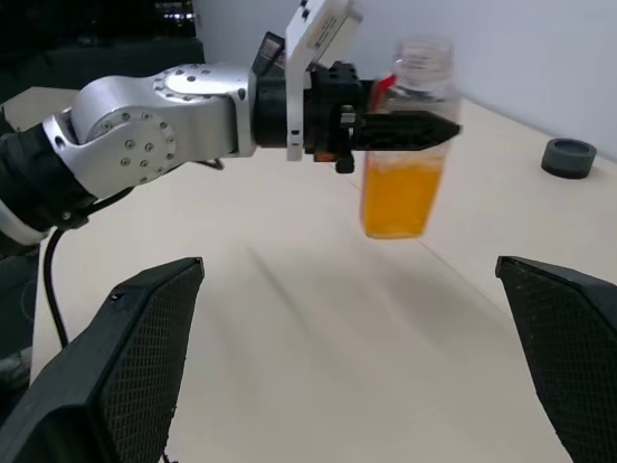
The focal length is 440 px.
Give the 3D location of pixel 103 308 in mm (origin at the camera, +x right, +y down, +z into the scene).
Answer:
(-34, 13, 73)

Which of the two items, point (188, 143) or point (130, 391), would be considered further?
point (188, 143)

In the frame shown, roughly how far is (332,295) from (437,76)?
0.21m

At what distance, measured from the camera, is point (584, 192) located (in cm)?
55.3

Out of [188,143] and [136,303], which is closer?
[136,303]

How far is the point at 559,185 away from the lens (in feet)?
1.87

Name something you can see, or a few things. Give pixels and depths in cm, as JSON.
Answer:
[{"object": "orange drink", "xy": [400, 192], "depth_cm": 33.1}]

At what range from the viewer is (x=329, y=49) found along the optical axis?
0.877 ft

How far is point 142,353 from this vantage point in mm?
69

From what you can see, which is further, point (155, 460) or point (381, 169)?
point (381, 169)

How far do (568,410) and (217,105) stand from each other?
24.8 centimetres

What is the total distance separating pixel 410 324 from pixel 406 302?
0.03 m

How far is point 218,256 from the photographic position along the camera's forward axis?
44.5cm

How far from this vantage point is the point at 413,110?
286mm

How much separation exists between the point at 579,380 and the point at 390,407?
0.25 m

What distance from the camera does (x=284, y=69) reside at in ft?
0.94

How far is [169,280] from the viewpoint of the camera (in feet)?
0.27

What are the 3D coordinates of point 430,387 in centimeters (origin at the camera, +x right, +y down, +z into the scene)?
(8.9, 11.4, 32.1)
